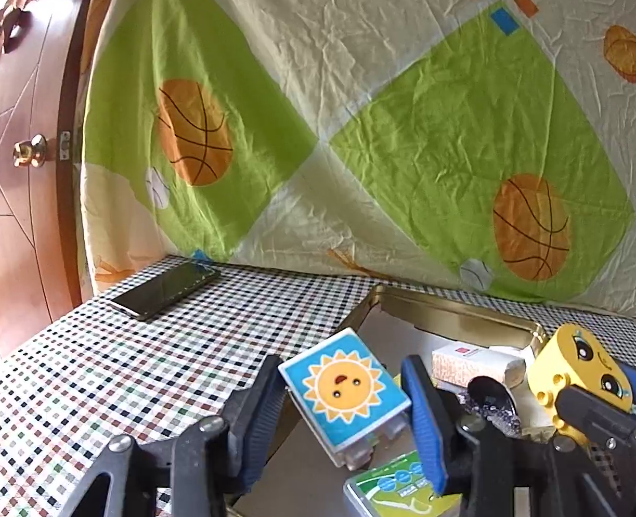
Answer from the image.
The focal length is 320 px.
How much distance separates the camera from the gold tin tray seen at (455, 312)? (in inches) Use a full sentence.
In camera coordinates, the gold tin tray seen at (455, 312) has a depth of 12.5 inches.

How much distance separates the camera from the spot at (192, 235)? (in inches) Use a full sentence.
In camera coordinates, the spot at (192, 235) has a depth of 18.4 inches.

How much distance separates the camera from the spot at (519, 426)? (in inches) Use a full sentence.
In camera coordinates, the spot at (519, 426) has a depth of 6.4 inches.

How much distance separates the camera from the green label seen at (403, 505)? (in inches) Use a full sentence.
In camera coordinates, the green label seen at (403, 505) has a depth of 4.6 inches.

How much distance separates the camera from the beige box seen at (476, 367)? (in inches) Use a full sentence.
In camera coordinates, the beige box seen at (476, 367) has a depth of 8.6 inches.

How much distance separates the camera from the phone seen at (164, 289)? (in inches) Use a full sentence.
In camera coordinates, the phone seen at (164, 289) has a depth of 15.0 inches.

